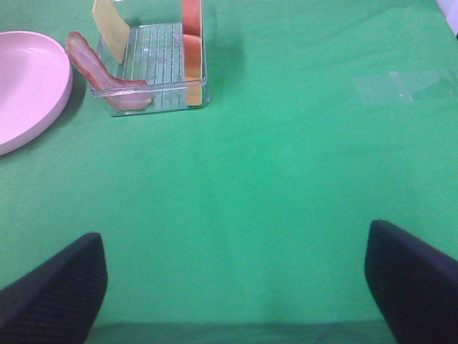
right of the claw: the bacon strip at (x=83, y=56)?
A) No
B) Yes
A
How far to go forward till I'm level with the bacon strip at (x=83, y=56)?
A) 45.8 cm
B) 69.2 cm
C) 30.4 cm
C
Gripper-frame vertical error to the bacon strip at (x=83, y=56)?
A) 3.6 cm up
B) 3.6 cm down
A
